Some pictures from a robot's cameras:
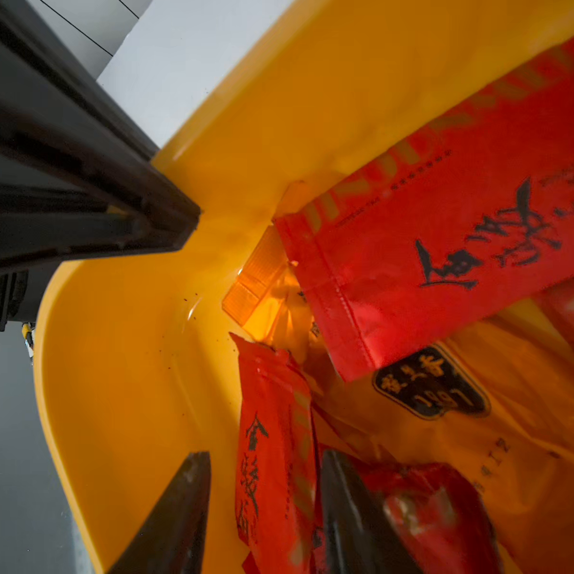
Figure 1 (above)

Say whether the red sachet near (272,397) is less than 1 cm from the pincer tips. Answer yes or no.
no

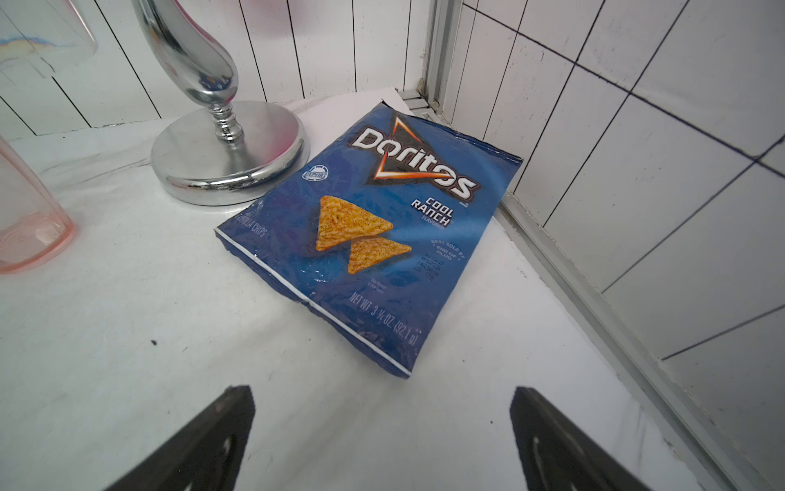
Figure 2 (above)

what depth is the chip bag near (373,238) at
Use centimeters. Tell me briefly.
That's 21.0 cm.

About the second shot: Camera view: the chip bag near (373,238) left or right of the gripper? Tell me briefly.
Left!

